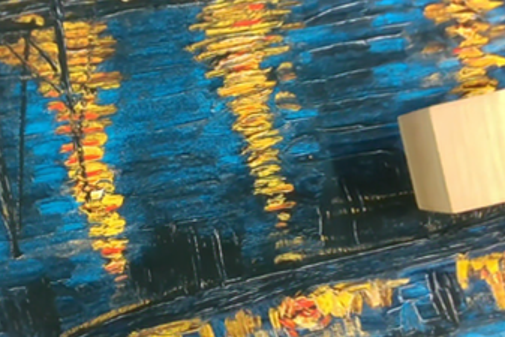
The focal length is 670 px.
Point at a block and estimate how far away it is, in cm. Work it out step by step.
Pixel: (475, 137)
Edges: (466, 99), (490, 204)
Span in the image = sqrt((490 - 466)**2 + (204 - 99)**2) = 108 px
Real span ~ 5.9 cm
Depth = focal length * real span / span in the image = 670 * 5.9 / 108 = 36.6 cm
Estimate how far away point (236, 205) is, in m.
0.437
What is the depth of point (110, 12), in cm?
44.1
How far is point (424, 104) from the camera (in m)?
0.432
